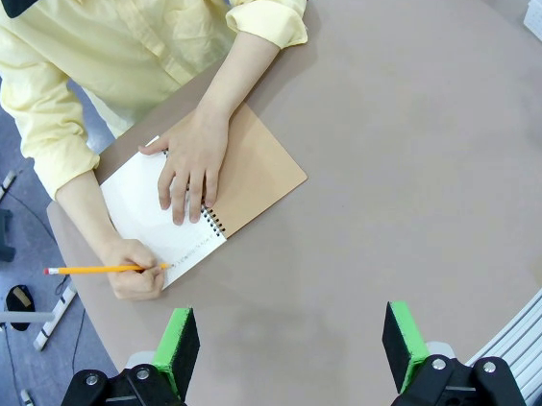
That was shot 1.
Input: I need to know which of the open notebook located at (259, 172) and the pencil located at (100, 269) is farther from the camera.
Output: The open notebook.
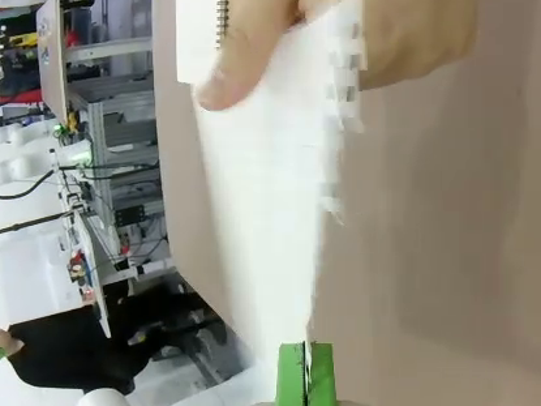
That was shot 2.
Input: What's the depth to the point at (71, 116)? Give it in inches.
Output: 87.2 inches.
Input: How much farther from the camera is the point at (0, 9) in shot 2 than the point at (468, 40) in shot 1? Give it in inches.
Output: 95.4 inches.
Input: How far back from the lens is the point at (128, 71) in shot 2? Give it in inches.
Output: 127.4 inches.
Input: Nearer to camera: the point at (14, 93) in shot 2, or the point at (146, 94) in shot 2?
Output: The point at (146, 94) in shot 2.
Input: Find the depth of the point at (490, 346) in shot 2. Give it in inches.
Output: 10.6 inches.
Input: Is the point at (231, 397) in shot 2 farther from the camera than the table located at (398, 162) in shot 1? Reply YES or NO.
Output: YES.
